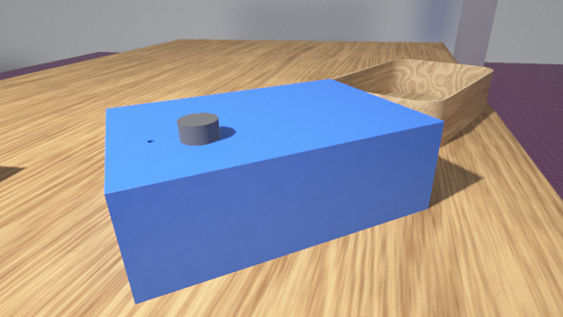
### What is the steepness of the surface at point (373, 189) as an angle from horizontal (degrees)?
90

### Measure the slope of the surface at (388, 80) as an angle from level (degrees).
90

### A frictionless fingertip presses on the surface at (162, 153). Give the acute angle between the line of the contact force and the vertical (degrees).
0

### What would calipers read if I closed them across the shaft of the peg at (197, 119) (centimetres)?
2.4

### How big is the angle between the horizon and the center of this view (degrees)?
25

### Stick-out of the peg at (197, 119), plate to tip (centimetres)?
1.2

